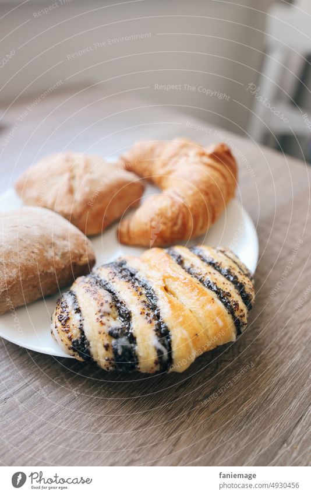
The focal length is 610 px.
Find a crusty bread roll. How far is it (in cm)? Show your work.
Location: (80, 189)
Opposite edges: (18, 179), (138, 198)
Size in the image = √((138 - 18)² + (198 - 179)²) = 121 px
Physical size ≈ 9.5 cm
Depth = focal length · physical size / size in the image = 610 · 9.5 / 121 = 47.9 cm
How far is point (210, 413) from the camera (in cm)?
36.8
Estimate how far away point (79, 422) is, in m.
0.360
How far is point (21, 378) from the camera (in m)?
0.377
